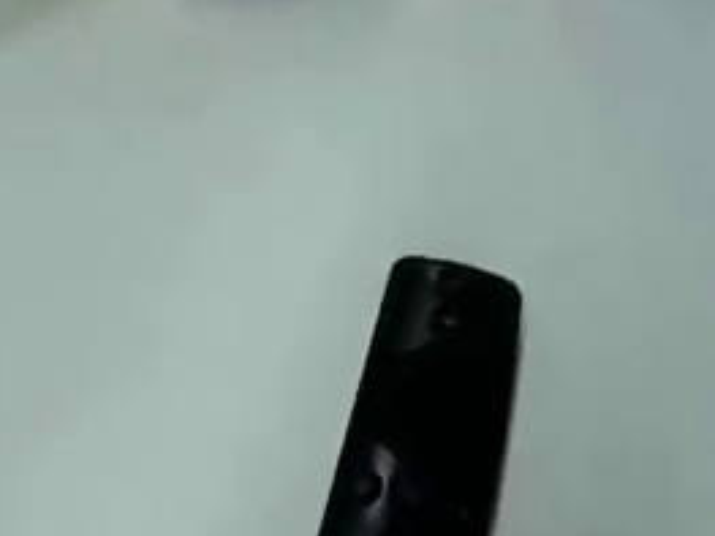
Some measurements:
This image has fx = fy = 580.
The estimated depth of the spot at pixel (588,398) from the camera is 14.9 centimetres.
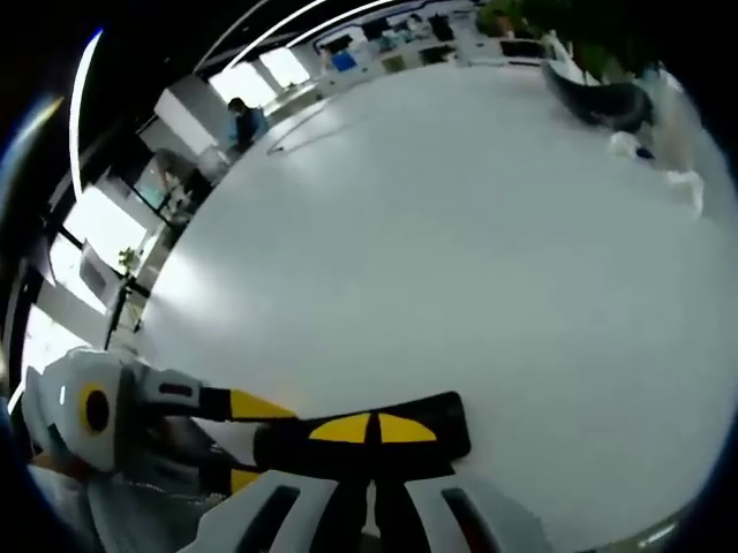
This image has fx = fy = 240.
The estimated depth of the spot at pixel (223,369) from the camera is 22.3 centimetres.
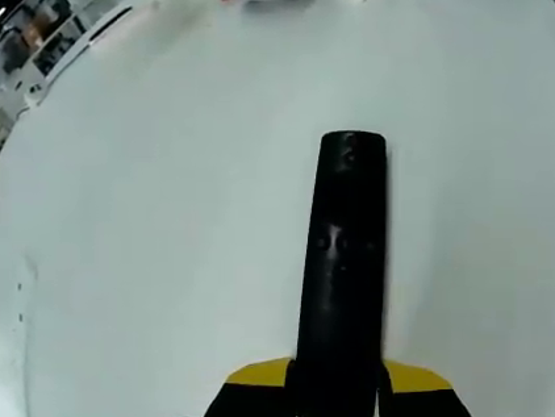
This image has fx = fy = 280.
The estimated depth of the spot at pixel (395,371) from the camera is 7.9 centimetres.
